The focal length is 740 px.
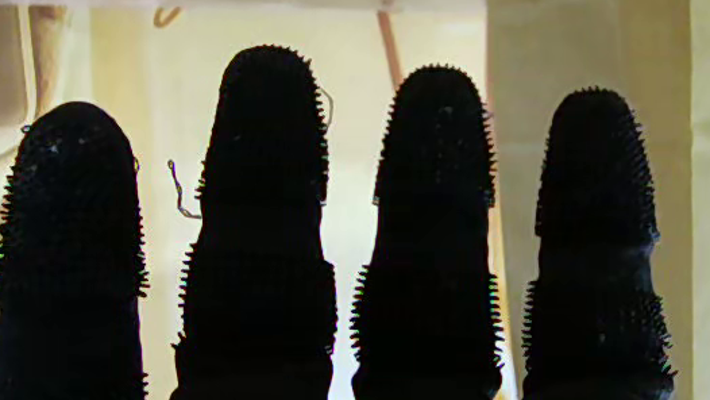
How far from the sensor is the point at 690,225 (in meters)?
0.209

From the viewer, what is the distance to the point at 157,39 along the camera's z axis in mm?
554

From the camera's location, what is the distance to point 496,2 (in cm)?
28.7

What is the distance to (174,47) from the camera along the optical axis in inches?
22.00

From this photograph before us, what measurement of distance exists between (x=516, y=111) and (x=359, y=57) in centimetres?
32.6

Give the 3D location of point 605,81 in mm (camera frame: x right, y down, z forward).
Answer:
(84, -40, 240)

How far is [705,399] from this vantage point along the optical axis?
0.705 ft

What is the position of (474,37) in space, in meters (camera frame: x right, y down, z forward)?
(0.105, -0.141, 0.627)

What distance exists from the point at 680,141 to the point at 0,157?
454mm

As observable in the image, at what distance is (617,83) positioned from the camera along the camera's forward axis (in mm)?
234

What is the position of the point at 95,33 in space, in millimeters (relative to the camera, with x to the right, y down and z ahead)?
(-186, -122, 538)

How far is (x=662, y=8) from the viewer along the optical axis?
21.2cm

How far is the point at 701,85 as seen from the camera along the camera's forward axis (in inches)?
8.05

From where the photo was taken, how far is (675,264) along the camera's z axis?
0.701 ft
